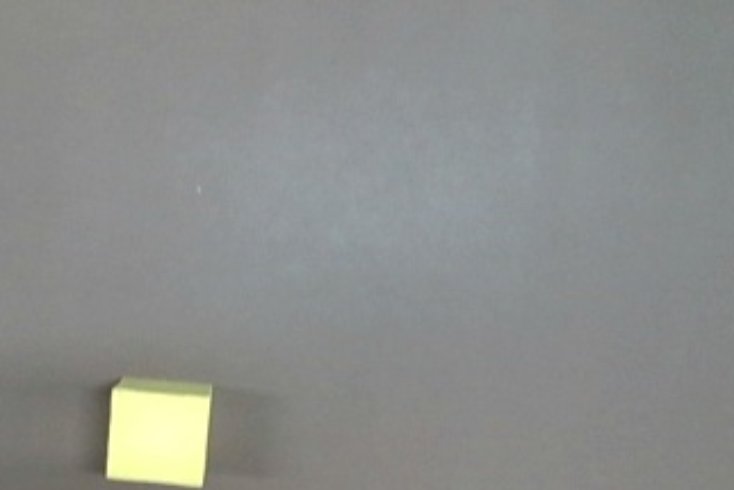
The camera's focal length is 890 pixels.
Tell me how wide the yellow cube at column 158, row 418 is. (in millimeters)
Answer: ~63 millimetres
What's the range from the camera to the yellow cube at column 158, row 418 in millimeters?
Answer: ~569 millimetres
